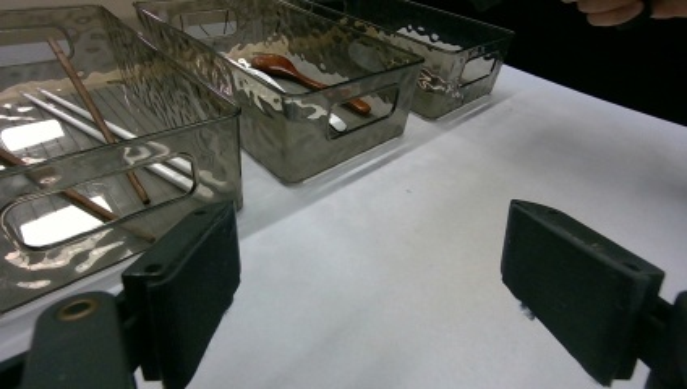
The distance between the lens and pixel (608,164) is 36.3 cm.
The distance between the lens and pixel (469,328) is 20.0 cm.
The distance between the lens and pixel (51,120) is 30.5 cm.
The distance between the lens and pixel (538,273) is 8.1 cm.
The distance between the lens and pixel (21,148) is 27.3 cm.
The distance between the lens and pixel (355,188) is 28.3 cm.
